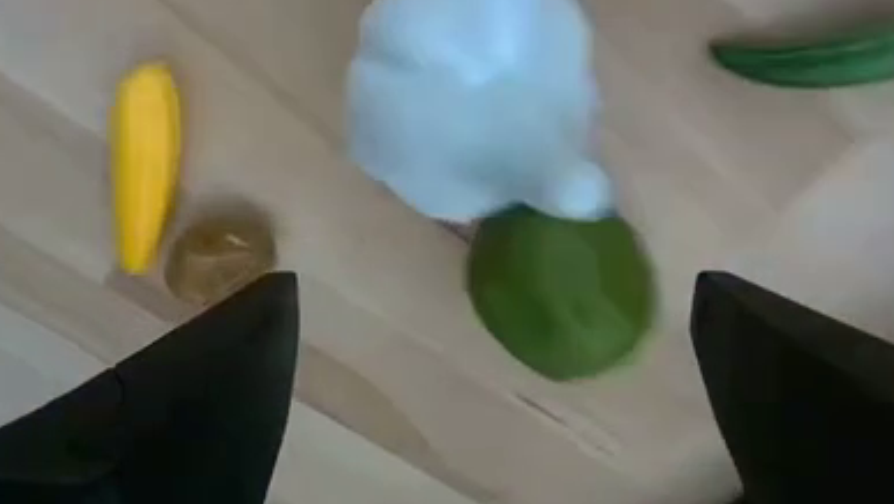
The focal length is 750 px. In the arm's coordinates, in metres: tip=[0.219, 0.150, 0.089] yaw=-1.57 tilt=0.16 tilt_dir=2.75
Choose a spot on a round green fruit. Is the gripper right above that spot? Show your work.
Round green fruit: at (557, 271)
Going straight down, the gripper lands at: (511, 162)
Offset right in the picture ≈ 0.013 m
Offset up in the picture ≈ -0.037 m
Picture right, in the arm's axes = (cos(yaw), sin(yaw)) = (cos(-1.57), sin(-1.57)) = (0.001, -1.000)
Picture up, in the arm's axes = (-sin(yaw), cos(yaw)) = (1.000, 0.001)
Move = offset right × picture right + offset up × picture up = 0.013 × (0.001, -1.000) + (-0.037) × (1.000, 0.001) = (-0.037, -0.013) m
Target = tip + move = (0.219, 0.150) + (-0.037, -0.013) = (0.182, 0.137) m
Distance to move = √((-0.037)² + (-0.013)²) = 0.039 m
Lined up (within 0.02 m)? 0.039 ≥ 0.02, so no
